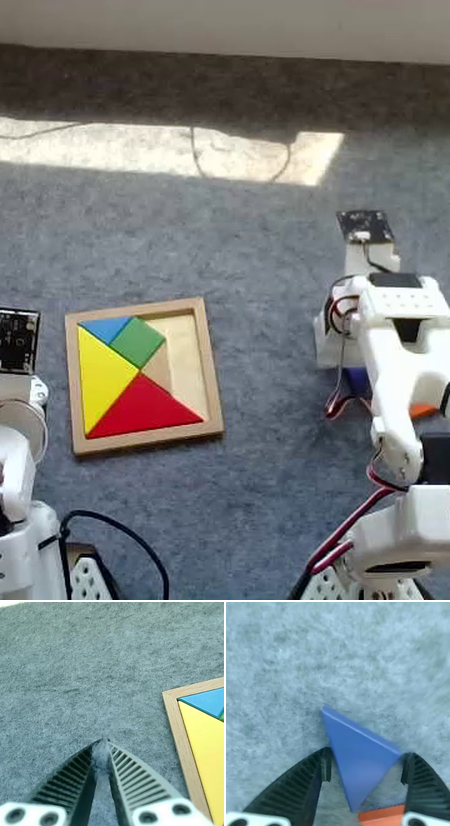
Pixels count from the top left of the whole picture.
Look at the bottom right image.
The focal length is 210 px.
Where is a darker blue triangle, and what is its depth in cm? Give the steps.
Position in the image: (359, 754)
Endpoints: (336, 759), (391, 742)
Size in the image = √((391 − 336)² + (759 − 742)²) = 58 px
Real size ≈ 3.0 cm
Depth = focal length × real size / size in the image = 210 × 3.0 / 58 = 10.9 cm
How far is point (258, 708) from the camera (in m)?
0.110
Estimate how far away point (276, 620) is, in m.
0.096
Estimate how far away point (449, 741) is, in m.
0.112
